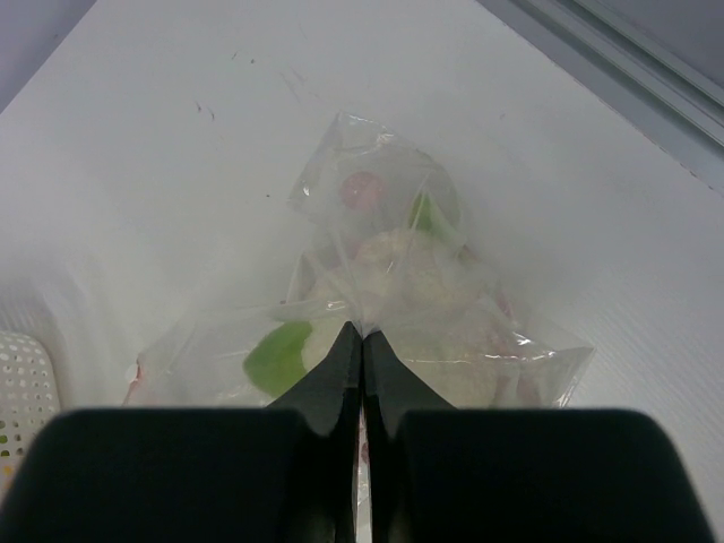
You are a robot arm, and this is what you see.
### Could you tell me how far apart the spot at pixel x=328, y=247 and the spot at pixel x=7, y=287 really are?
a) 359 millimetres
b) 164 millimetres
a

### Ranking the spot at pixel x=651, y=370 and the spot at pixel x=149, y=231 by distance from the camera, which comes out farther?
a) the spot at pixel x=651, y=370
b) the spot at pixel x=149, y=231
b

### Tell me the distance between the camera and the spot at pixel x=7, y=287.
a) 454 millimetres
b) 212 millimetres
a

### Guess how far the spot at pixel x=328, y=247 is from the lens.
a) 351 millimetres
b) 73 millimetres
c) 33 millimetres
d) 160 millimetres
a

